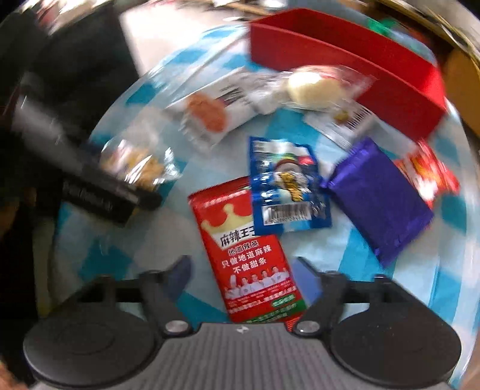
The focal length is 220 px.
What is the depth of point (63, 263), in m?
0.190
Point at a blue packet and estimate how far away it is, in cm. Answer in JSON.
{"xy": [288, 182], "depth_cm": 18.9}
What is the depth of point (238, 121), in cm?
23.1
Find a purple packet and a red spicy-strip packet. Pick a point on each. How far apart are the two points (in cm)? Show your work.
Purple packet: pixel (381, 191), depth ≈ 17.9 cm
Red spicy-strip packet: pixel (251, 254), depth ≈ 17.5 cm
Gap across the image ≈ 13.2 cm
Depth gap = 17.9 - 17.5 = 0.4 cm
Total distance = √(gap across the image² + depth gap²) = √(13.2² + 0.4²) = 13.2 cm
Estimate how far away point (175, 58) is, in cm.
32.3
